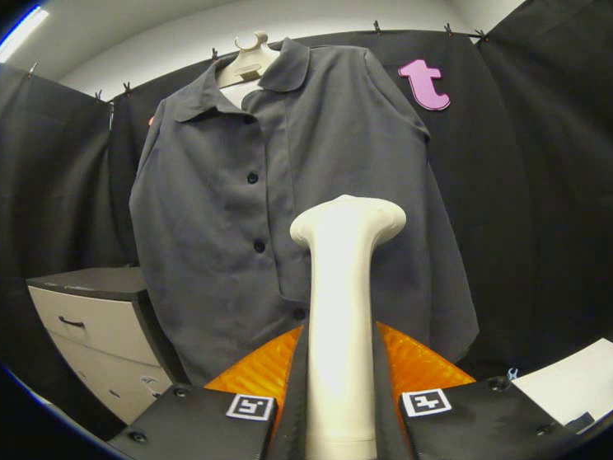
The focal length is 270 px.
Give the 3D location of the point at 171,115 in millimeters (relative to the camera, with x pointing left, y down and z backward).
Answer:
(240, -220, -385)

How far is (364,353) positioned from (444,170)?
94.9 centimetres

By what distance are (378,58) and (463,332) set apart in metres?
1.165

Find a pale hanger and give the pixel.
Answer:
(249,61)

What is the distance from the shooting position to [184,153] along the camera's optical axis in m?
0.367

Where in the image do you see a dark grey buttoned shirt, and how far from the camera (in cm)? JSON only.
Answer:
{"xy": [298, 195], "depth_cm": 32.7}

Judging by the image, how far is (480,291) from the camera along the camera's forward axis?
33.56 inches

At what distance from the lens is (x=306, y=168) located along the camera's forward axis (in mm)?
330

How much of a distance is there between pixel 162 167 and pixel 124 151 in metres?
1.129

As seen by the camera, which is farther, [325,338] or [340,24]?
[340,24]

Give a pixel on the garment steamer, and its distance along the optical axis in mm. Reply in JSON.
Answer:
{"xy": [343, 303], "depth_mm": 124}

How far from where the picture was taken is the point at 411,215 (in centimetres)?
27.7

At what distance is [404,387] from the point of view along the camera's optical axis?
0.078 meters

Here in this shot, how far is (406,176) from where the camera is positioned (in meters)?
0.282

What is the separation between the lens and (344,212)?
17.7 cm

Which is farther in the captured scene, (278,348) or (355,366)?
(278,348)

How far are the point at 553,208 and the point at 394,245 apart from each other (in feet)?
3.162

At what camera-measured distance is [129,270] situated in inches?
24.34

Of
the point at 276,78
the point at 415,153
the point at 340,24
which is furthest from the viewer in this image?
the point at 340,24

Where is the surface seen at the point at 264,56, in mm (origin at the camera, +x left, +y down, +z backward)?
(87, -350, -383)
